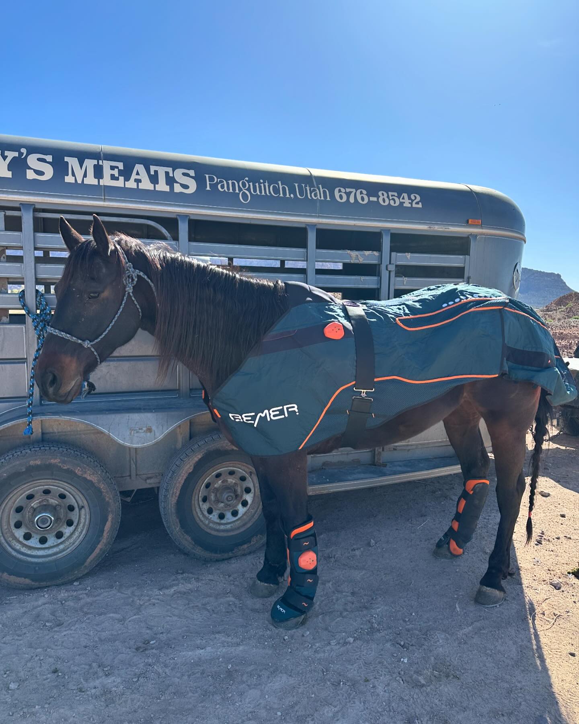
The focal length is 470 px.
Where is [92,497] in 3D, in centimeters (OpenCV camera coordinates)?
(-136, 94, 322)

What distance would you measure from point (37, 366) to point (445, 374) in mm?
2325

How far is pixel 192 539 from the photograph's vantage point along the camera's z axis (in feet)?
11.3

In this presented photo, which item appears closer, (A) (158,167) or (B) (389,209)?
(A) (158,167)

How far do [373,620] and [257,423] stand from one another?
4.77 feet

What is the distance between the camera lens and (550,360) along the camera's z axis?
3.16m

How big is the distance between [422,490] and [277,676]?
2.78 m

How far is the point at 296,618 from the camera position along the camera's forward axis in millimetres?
2766

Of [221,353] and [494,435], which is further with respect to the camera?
[494,435]

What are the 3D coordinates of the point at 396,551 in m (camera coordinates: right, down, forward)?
(0.85, 1.50, 3.69)

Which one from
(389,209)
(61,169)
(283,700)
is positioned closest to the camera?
(283,700)

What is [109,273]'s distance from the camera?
2.46m

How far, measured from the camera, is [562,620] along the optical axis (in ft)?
9.66

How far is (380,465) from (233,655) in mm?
1981

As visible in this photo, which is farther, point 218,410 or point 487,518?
point 487,518

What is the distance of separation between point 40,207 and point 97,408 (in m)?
1.43

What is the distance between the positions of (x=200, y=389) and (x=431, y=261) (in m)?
2.32

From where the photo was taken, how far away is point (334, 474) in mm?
3824

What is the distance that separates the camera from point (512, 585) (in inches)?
129

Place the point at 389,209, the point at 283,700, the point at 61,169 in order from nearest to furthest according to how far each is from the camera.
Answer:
the point at 283,700 → the point at 61,169 → the point at 389,209

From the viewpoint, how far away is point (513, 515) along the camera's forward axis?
326 centimetres

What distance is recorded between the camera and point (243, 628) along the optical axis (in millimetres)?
2801

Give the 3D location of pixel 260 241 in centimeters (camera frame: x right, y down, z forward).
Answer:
(-24, -102, 393)
